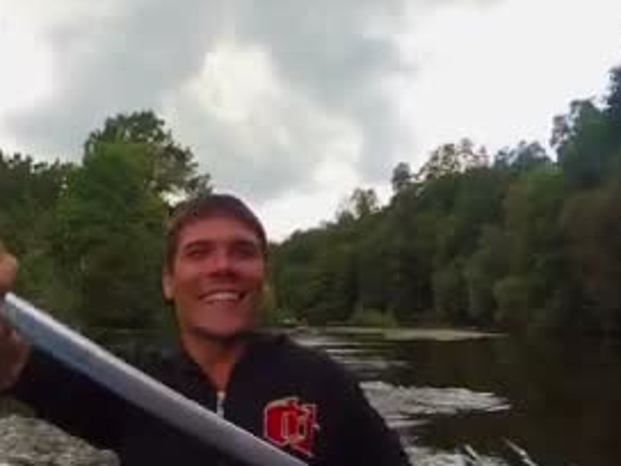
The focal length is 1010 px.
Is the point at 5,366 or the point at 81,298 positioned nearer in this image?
the point at 5,366

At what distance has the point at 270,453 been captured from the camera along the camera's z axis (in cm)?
228

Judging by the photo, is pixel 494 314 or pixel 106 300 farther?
pixel 494 314

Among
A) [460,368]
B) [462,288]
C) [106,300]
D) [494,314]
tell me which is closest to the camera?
[460,368]

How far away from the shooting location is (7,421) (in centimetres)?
1054

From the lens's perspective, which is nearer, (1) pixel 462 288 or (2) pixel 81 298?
(2) pixel 81 298

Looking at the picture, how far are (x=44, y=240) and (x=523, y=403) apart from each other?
31.3m

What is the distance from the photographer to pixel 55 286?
3728cm

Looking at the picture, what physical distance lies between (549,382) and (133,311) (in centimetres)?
2157

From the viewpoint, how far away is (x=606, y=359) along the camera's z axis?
25418 mm

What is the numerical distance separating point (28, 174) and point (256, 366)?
71759 millimetres

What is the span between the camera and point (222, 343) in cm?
264

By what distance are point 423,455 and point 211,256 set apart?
7226 millimetres

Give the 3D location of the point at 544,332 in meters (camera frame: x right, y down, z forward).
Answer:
(10.39, 4.46, 45.97)

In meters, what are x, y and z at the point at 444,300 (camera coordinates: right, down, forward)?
(10.06, 5.14, 77.63)

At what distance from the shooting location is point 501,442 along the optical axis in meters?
10.3

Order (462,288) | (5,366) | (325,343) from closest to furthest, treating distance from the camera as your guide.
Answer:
(5,366) → (325,343) → (462,288)

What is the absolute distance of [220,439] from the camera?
7.29 ft

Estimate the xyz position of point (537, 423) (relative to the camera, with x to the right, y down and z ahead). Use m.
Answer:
(2.59, 2.19, 11.76)

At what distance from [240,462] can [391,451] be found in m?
0.60

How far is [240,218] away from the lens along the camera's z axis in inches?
106

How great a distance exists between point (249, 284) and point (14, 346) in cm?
63

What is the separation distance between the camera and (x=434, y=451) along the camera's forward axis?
9719mm
